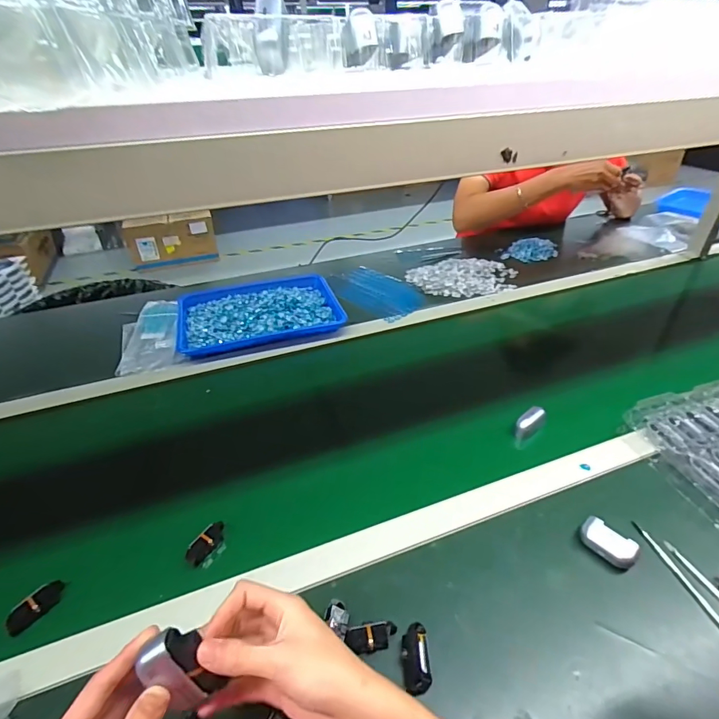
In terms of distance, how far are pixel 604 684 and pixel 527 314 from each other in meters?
1.02

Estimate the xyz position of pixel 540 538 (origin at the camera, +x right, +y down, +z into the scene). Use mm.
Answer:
(218, 215, 523)

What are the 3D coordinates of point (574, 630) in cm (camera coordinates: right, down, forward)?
(22.2, 28.0, 44.9)

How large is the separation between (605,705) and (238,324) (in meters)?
0.80

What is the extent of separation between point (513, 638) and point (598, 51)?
628 millimetres

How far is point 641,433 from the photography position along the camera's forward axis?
62.9 centimetres

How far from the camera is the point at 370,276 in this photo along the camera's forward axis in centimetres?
110.9

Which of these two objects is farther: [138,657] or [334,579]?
[334,579]

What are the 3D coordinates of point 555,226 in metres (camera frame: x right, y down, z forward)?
(0.644, -0.437, 1.431)

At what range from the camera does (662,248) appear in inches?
47.51

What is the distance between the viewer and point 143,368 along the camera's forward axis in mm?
795

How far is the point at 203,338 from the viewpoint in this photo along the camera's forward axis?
87.0 centimetres

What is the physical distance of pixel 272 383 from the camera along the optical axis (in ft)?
2.61

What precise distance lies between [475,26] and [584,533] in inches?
21.29

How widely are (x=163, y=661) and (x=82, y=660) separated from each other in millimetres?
200

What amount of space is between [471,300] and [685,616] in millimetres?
685

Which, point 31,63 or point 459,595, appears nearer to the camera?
point 31,63

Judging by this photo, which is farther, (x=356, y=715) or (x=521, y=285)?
(x=521, y=285)

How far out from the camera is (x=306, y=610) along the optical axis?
34.6cm

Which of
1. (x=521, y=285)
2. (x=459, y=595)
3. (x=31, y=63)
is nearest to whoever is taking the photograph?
(x=31, y=63)

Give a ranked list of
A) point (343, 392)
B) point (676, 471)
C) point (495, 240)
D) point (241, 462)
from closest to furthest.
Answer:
point (676, 471) < point (241, 462) < point (343, 392) < point (495, 240)

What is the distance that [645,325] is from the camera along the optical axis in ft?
4.31

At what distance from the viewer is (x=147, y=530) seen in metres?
0.57
